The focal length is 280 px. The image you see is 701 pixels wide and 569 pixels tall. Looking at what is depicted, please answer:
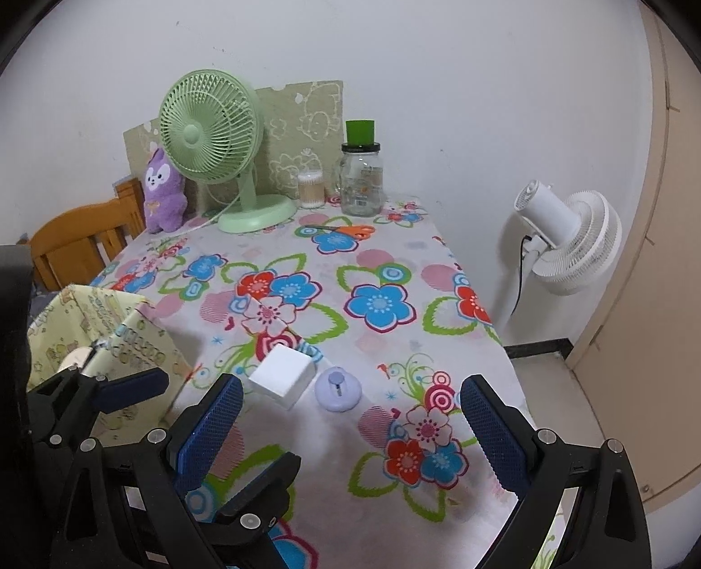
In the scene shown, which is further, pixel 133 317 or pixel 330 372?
pixel 330 372

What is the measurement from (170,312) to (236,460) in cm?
23.2

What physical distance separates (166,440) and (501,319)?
1.039 meters

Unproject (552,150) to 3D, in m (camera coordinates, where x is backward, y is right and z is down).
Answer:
(-0.543, 0.546, -0.375)

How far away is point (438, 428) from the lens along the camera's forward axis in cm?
19.2

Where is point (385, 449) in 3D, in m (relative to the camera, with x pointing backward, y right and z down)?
(-0.182, 0.026, 0.124)

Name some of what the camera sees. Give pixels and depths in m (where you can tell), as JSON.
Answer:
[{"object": "worktop", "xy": [388, 316], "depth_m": 0.302}, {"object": "glass jar", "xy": [359, 180]}, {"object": "purple plush toy", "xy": [164, 193], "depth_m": 0.513}, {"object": "green desk fan", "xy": [209, 130], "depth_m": 0.347}, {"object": "wooden chair", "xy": [78, 243]}, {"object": "white pedestal fan", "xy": [569, 238], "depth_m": 0.483}]

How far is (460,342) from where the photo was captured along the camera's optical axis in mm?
265

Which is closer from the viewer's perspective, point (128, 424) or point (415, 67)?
point (128, 424)

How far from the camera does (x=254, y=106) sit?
1.131 feet

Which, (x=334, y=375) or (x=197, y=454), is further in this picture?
(x=334, y=375)

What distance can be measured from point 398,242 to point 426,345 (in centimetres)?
21.9

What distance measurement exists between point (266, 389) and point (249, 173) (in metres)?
0.446

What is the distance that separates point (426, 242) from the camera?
439mm

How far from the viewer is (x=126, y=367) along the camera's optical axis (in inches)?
6.15

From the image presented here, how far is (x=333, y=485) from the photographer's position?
0.521ft

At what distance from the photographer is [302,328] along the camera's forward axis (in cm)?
29.1

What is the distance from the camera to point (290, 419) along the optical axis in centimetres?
20.5
